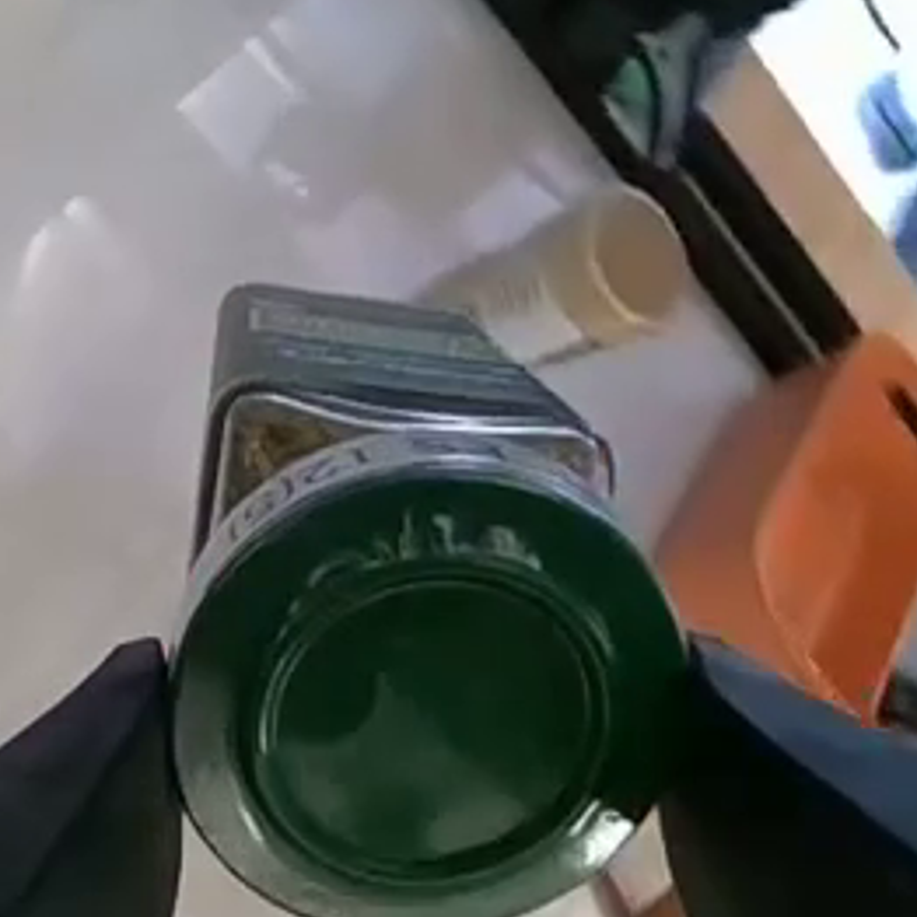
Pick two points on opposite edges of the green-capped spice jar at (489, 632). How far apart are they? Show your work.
Physical span ≈ 4.1 cm
Edges: (191, 593), (684, 659)
Span in the image = √((684 − 191)² + (659 − 593)²) = 497 px
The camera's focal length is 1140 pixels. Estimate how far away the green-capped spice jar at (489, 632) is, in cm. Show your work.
Distance from the camera = focal length × physical span ÷ span in the image = 1140 × 4.1 ÷ 497 = 9.4 cm
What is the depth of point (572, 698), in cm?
9.5
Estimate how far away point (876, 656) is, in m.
0.612
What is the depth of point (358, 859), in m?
0.098
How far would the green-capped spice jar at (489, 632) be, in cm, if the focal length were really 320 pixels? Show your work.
Distance from the camera = focal length × physical span ÷ span in the image = 320 × 4.1 ÷ 497 = 2.6 cm
